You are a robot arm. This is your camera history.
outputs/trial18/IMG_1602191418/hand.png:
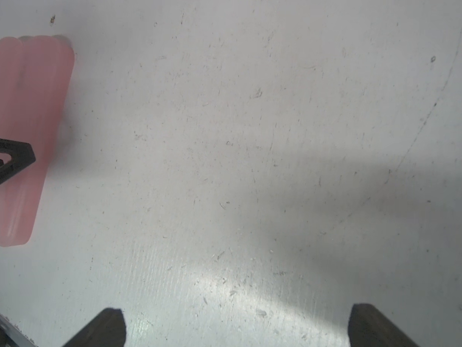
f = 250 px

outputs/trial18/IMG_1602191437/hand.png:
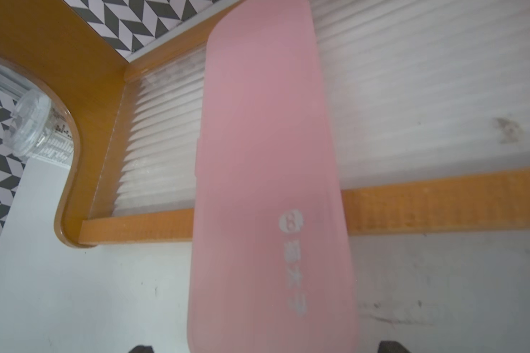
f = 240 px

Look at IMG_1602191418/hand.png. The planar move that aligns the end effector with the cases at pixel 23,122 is 206 mm to the left and 6 mm up.
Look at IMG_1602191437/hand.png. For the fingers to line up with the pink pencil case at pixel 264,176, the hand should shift 7 mm to the right.
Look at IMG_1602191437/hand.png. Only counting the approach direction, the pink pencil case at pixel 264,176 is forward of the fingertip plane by 59 mm.
